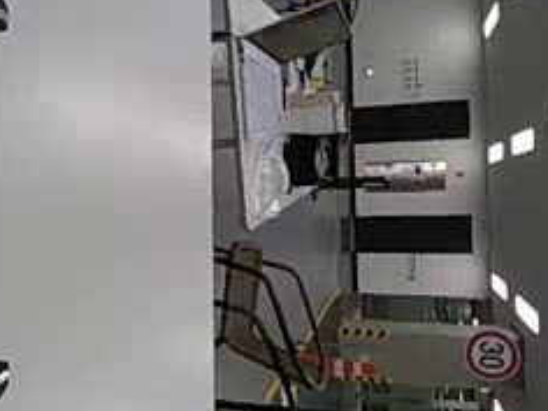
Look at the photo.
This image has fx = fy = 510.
I want to know how far the spot at x=505, y=84 is from the camera. A rough figure will do.
28 ft
The spot at x=395, y=305 or the spot at x=254, y=52, which one's closer?
the spot at x=254, y=52
What's the z-distance of the spot at x=166, y=17 from the camera? A rough figure will do.
2 ft
